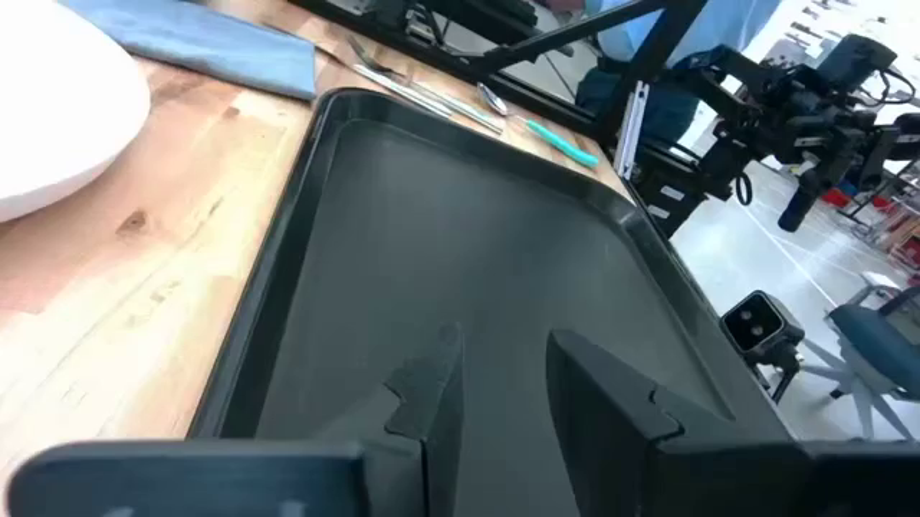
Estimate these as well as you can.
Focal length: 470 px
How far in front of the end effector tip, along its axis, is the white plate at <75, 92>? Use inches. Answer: 8.3 inches
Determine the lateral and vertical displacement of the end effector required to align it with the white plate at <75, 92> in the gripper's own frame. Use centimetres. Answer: 25.4 centimetres left; 5.8 centimetres up
